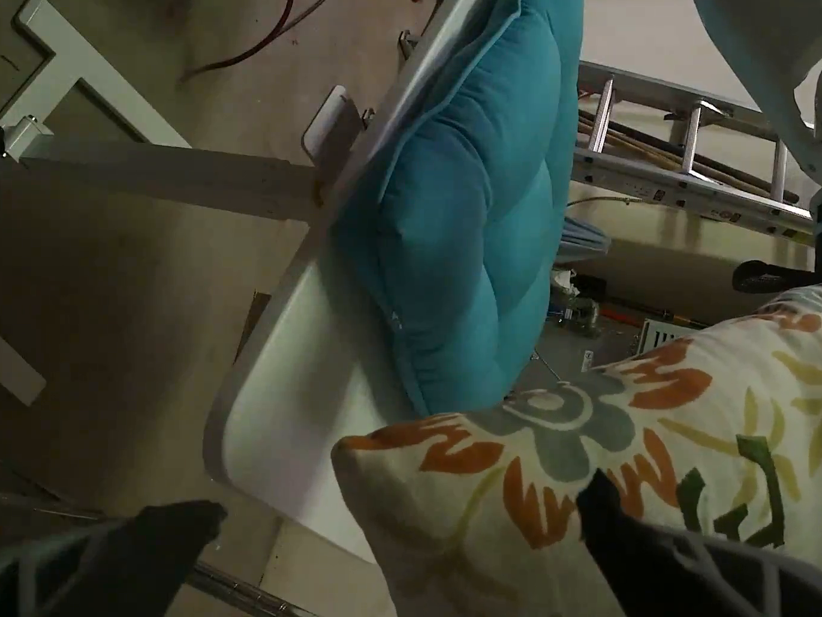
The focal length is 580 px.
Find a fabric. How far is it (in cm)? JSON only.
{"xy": [450, 225], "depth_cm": 44.8}
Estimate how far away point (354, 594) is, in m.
1.97
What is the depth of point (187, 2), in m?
1.15
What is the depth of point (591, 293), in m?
2.34
